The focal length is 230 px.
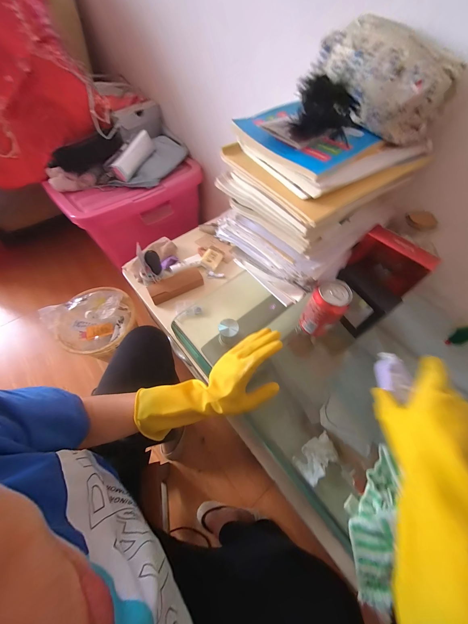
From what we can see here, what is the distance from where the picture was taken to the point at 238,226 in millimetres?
440

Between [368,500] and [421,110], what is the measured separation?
554 millimetres

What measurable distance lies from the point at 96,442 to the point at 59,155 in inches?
37.87

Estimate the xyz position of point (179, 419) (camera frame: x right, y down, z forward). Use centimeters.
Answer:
(-9.1, 18.1, 38.5)

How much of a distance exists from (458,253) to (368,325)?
28.6cm

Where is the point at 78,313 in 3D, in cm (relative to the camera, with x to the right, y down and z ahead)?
(-56.9, 0.5, 83.8)

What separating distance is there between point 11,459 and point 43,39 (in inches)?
45.74

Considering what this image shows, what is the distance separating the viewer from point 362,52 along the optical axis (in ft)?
1.024

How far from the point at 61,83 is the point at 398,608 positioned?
1.410 meters

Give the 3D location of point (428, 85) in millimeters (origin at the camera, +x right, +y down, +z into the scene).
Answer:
(243, -282, 286)

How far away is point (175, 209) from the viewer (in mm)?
876

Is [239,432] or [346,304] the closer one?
[346,304]

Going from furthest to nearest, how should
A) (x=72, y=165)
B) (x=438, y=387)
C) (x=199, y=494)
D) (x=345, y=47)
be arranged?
1. (x=72, y=165)
2. (x=199, y=494)
3. (x=345, y=47)
4. (x=438, y=387)

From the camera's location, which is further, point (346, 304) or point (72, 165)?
point (72, 165)

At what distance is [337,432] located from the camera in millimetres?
599

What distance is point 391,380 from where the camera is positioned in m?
0.344

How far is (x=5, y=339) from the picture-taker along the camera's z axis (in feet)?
3.435

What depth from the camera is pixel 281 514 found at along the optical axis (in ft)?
2.236

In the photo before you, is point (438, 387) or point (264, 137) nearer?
point (438, 387)

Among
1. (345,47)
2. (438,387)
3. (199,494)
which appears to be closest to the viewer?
(438,387)

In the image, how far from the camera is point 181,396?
381 mm

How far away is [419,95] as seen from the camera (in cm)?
29.9

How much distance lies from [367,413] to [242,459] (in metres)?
0.430
